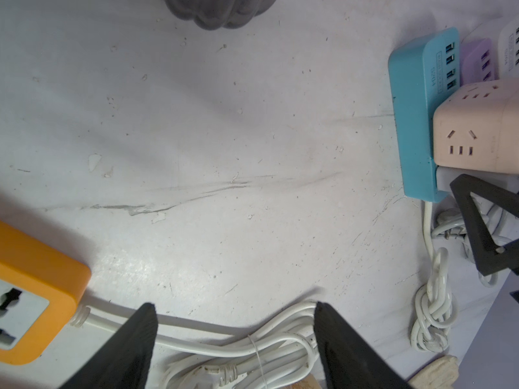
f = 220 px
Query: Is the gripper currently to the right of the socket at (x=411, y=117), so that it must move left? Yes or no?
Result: No
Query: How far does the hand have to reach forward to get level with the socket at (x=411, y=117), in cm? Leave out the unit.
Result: 16.3
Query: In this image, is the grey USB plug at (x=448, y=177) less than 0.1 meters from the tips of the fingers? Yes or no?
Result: No
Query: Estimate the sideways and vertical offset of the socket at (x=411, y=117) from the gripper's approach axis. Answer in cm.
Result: 17.1 right, 5.2 up
